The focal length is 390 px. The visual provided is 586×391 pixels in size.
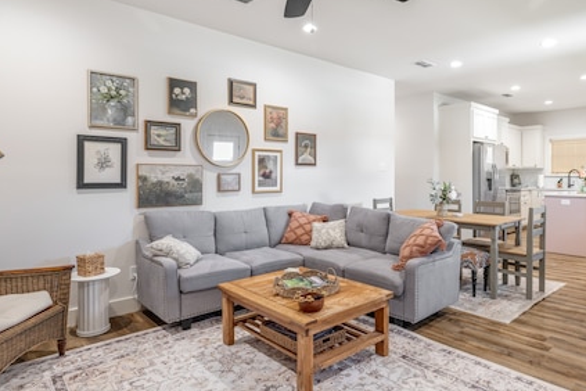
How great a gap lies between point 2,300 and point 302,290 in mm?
1950

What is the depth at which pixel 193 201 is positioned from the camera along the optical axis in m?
4.23

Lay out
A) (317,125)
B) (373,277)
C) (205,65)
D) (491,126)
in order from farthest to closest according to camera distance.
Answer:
(491,126)
(317,125)
(205,65)
(373,277)

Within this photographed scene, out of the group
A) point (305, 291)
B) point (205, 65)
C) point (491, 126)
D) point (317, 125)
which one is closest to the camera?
point (305, 291)

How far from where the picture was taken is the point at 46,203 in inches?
137

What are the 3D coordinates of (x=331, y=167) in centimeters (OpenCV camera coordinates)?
(57, -40, 542)

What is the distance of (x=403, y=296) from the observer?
3059mm

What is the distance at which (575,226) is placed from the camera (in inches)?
217

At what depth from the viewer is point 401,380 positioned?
236cm

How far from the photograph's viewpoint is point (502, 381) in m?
2.26

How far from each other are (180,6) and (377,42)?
213cm

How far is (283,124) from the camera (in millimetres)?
4873

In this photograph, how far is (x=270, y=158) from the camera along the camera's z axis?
4.79 metres

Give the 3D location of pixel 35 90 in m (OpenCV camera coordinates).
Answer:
(-2.04, -0.85, 3.41)

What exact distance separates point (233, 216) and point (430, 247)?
2119 mm

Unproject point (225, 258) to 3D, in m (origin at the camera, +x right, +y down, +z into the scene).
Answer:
(-0.61, 0.59, 3.79)

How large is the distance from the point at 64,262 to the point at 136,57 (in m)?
1.94

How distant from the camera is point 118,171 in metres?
3.79

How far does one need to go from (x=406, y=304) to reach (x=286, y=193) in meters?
2.34

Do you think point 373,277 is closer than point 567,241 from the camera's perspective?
Yes

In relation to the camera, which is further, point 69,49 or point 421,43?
point 421,43

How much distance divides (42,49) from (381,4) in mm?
2873

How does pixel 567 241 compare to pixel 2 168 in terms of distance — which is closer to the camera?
pixel 2 168
